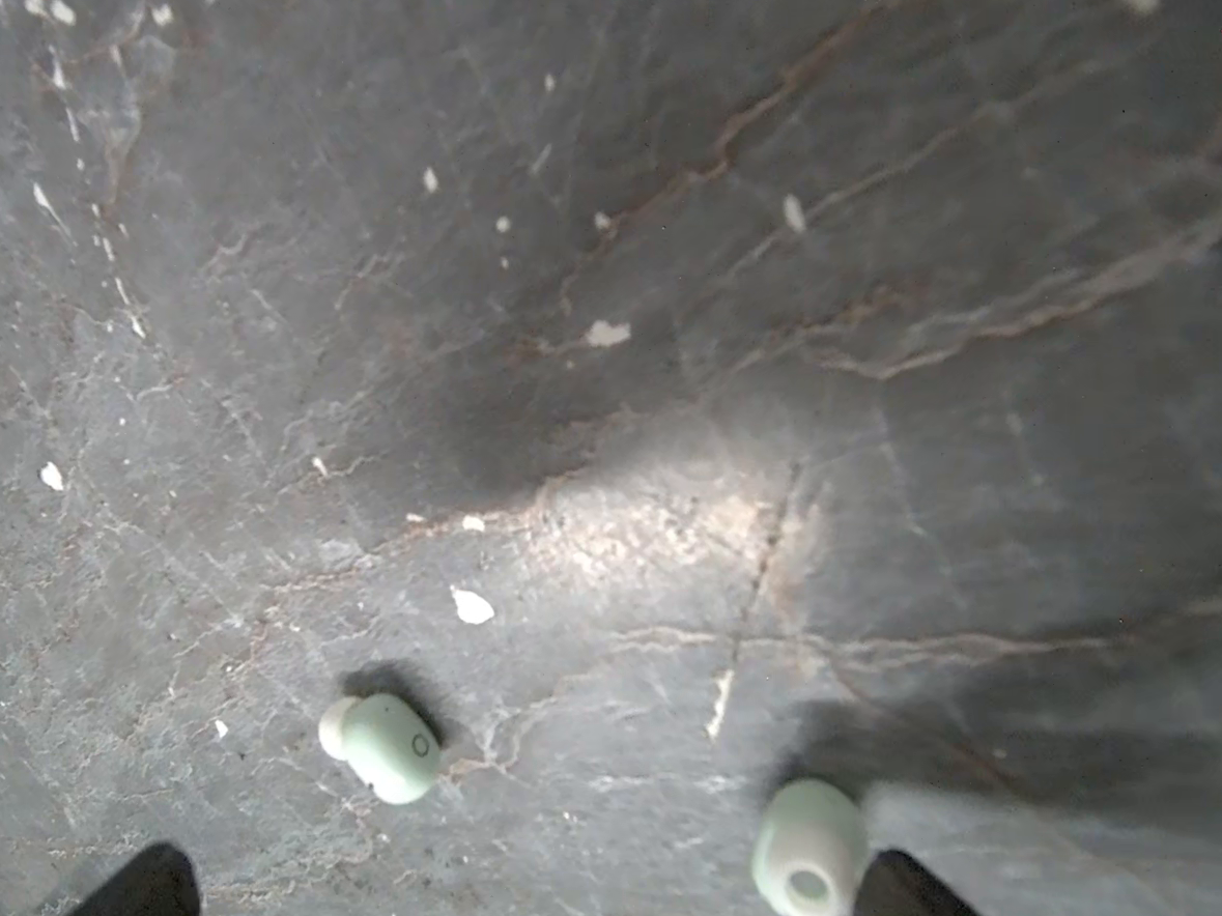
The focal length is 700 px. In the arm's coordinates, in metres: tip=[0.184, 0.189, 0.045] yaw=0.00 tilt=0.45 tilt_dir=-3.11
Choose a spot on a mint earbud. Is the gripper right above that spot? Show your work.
Mint earbud: pixel (388, 743)
Going straight down, the gripper lands at: (611, 698)
Error right in the image: about -0.040 m
Error up in the image: about -0.017 m
Image right, in the arm's axes = (cos(yaw), sin(yaw)) = (cos(0.00), sin(0.00)) = (1.000, 0.000)
Image up, in the arm's axes = (-sin(yaw), cos(yaw)) = (0.000, 1.000)
Move = error right * image right + error up * image up = -0.040 * (1.000, 0.000) + (-0.017) * (0.000, 1.000) = (-0.040, -0.017) m
Target = tip + move = (0.184, 0.189) + (-0.040, -0.017) = (0.144, 0.172) m
Distance to move = sqrt((-0.040)^2 + (-0.017)^2) = 0.043 m
Lined up (within 0.02 m)? 0.043 >= 0.02, so no
